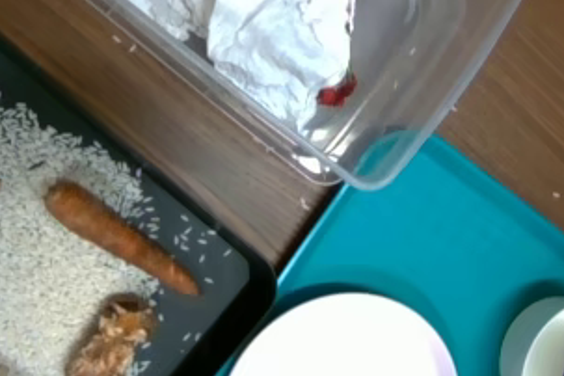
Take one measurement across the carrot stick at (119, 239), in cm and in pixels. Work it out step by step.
Real span ≈ 12.2 cm
Edge pixels: (49, 189), (197, 295)
Apparent span = sqrt((197 - 49)^2 + (295 - 189)^2) = 182 px
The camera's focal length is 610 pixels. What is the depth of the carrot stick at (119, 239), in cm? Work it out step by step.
Depth = focal length * real span / apparent span = 610 * 12.2 / 182 = 40.9 cm
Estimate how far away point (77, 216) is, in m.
0.38
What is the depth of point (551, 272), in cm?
50.0
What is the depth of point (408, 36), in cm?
46.4
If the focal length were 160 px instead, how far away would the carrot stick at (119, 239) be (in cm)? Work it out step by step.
Depth = focal length * real span / apparent span = 160 * 12.2 / 182 = 10.7 cm
